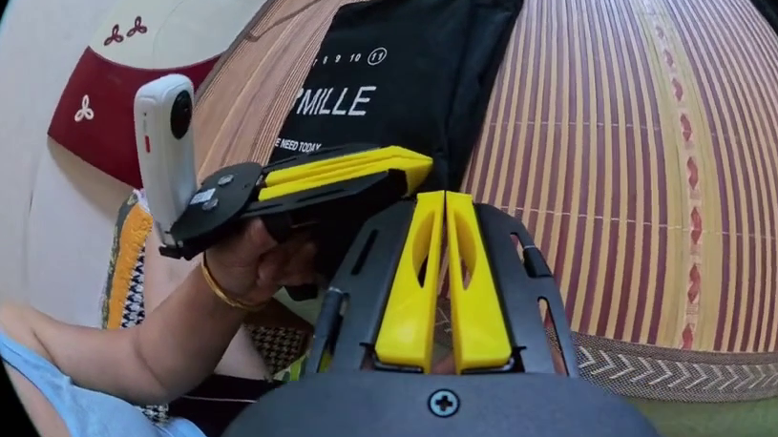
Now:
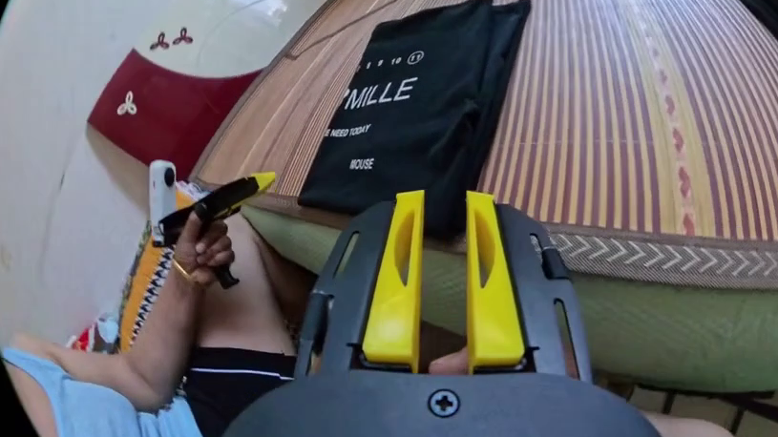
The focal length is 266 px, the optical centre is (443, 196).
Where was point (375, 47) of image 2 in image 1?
[335, 36]
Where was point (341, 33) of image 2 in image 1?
[303, 13]
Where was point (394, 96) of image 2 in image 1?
[349, 109]
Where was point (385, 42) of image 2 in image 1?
[345, 31]
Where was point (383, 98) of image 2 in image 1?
[336, 109]
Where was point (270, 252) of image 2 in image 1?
hidden
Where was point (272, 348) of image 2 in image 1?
[245, 373]
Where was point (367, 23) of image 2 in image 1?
[331, 3]
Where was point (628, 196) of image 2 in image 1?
[627, 297]
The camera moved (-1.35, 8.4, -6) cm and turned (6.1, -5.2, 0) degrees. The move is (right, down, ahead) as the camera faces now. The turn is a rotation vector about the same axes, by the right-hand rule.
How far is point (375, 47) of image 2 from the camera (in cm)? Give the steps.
In image 1: (335, 36)
Lens distortion: too large to triangulate
Depth ~ 50.2 cm
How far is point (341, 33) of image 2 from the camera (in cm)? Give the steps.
In image 1: (303, 13)
Lens distortion: too large to triangulate
Depth ~ 89.6 cm
